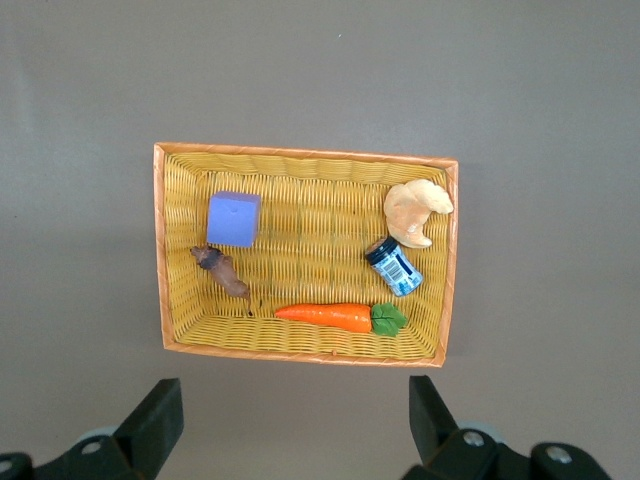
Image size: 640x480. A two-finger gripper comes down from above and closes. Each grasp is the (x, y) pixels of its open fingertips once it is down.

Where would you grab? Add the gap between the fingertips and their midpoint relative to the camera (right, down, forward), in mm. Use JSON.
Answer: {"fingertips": [[212, 283], [240, 264]], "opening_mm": 49, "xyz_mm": [-135, 45, 544]}

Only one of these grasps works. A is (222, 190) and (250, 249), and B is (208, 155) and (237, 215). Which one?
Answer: A

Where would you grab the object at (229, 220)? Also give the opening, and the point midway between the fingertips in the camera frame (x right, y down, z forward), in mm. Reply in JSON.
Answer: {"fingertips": [[229, 248], [240, 189]], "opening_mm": 82, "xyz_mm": [-120, -31, 531]}

